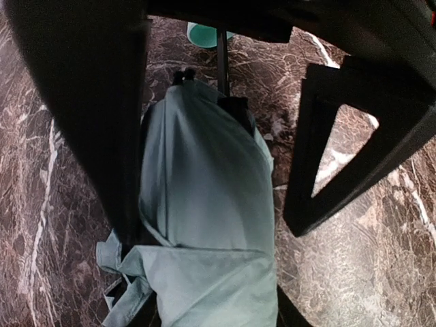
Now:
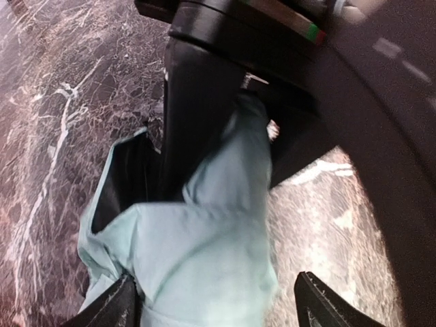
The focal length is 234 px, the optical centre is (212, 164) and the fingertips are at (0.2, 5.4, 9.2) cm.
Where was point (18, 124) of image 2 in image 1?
[7, 149]
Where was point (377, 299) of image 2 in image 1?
[405, 297]
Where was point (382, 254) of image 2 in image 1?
[409, 249]
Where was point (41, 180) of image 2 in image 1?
[39, 209]
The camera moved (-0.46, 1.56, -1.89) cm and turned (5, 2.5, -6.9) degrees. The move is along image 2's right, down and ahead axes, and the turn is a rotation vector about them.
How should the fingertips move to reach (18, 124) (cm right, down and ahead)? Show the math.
Match in image 1: (7, 149)
Lens distortion: too large to triangulate
Depth ≈ 16.9 cm
Right of the camera ≈ -18.8 cm
Down from the camera ≈ -3.9 cm
From the fingertips = (right, down, depth) − fingertips = (-18.8, -3.9, 16.9) − (0.2, 5.4, 9.2) = (-19.0, -9.3, 7.7) cm
Would closing now pinch that exact spot? no
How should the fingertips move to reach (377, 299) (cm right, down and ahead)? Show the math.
Match in image 1: (405, 297)
Lens distortion: too large to triangulate
Depth ≈ 11.1 cm
Right of the camera ≈ 11.1 cm
Down from the camera ≈ 9.0 cm
From the fingertips = (right, down, depth) − fingertips = (11.1, 9.0, 11.1) − (0.2, 5.4, 9.2) = (10.9, 3.6, 1.9) cm
Would closing now pinch that exact spot? no
